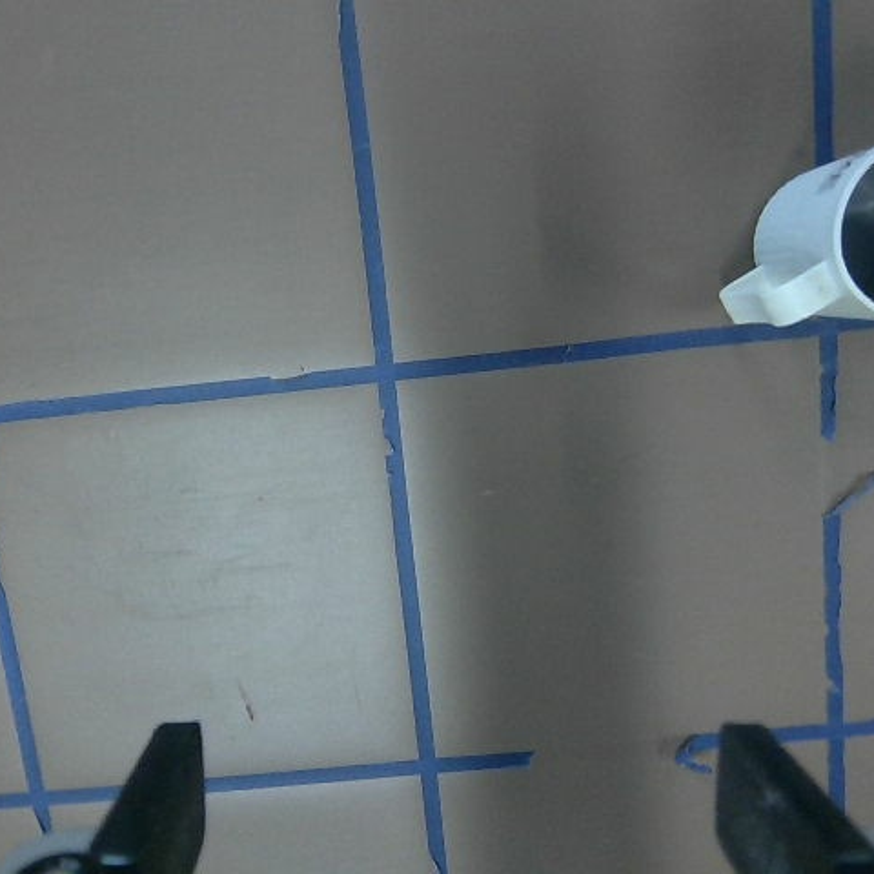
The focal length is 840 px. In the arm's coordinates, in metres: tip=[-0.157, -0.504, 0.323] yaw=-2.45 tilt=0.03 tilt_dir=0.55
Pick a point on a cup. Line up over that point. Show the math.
Cup: pixel (863, 237)
Where the gripper would land: (431, 479)
Offset right in the picture ~ 0.230 m
Offset up in the picture ~ 0.127 m
Picture right, in the arm's axes = (cos(yaw), sin(yaw)) = (cos(-2.45), sin(-2.45)) = (-0.770, -0.638)
Picture up, in the arm's axes = (-sin(yaw), cos(yaw)) = (0.638, -0.770)
Move = offset right * picture right + offset up * picture up = 0.230 * (-0.770, -0.638) + 0.127 * (0.638, -0.770) = (-0.096, -0.245) m
Goal = tip + move = (-0.157, -0.504) + (-0.096, -0.245) = (-0.253, -0.749) m
Length of the move = sqrt((-0.096)**2 + (-0.245)**2) = 0.263 m
Lined up already (within 0.02 m)? 0.263 >= 0.02, so no
